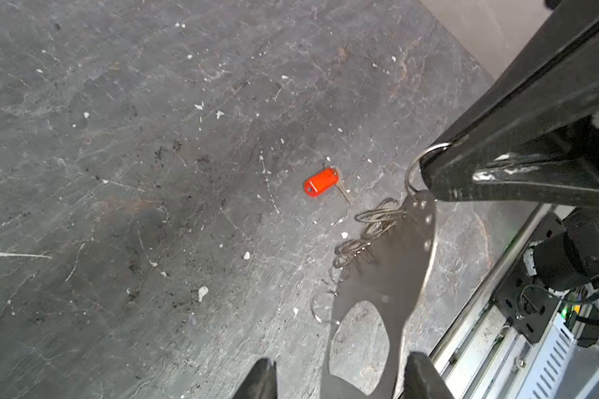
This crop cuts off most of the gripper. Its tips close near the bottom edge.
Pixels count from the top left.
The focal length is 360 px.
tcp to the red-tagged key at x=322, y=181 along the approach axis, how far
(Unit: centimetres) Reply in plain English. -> Counting only the direction the gripper points, the red-tagged key at x=322, y=181 is ahead of the jaw tips by 32.2 centimetres.
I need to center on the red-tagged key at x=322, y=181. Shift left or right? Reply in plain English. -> In the photo, the red-tagged key at x=322, y=181 is found to the left of the gripper.
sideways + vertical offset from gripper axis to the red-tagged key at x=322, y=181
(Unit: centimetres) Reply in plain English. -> In the gripper's frame, pointing the fingers straight at the red-tagged key at x=322, y=181 calls for a shift of 1.9 centimetres to the left and 11.1 centimetres down.
